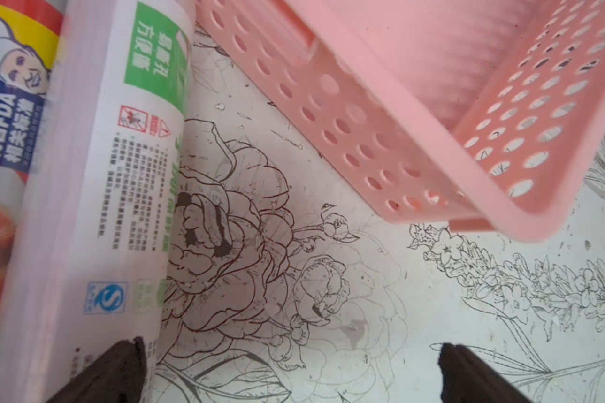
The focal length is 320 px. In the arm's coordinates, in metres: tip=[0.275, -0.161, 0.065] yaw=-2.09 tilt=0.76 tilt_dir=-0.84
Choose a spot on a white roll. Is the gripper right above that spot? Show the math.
White roll: at (80, 300)
Going straight down, the gripper lands at: (260, 328)
Gap right in the image ≈ -0.062 m
Gap up in the image ≈ 0.018 m
Image right, in the arm's axes = (cos(yaw), sin(yaw)) = (cos(-2.09), sin(-2.09)) = (-0.496, -0.868)
Image up, in the arm's axes = (-sin(yaw), cos(yaw)) = (0.868, -0.496)
Move = gap right × image right + gap up × image up = -0.062 × (-0.496, -0.868) + 0.018 × (0.868, -0.496) = (0.046, 0.045) m
Goal = tip + move = (0.275, -0.161) + (0.046, 0.045) = (0.321, -0.116) m
Distance to move = √(0.046² + 0.045²) = 0.064 m
Lined up (within 0.02 m)? 0.064 ≥ 0.02, so no
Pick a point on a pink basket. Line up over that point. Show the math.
Pink basket: at (440, 34)
Going straight down, the gripper lands at: (260, 328)
Gap right in the image ≈ 0.114 m
Gap up in the image ≈ 0.164 m
Image right, in the arm's axes = (cos(yaw), sin(yaw)) = (cos(-2.09), sin(-2.09)) = (-0.496, -0.868)
Image up, in the arm's axes = (-sin(yaw), cos(yaw)) = (0.868, -0.496)
Move = gap right × image right + gap up × image up = 0.114 × (-0.496, -0.868) + 0.164 × (0.868, -0.496) = (0.086, -0.180) m
Goal = tip + move = (0.275, -0.161) + (0.086, -0.180) = (0.361, -0.341) m
Distance to move = √(0.086² + (-0.180)²) = 0.199 m
Lined up to begin with (within 0.02 m)? 0.199 ≥ 0.02, so no
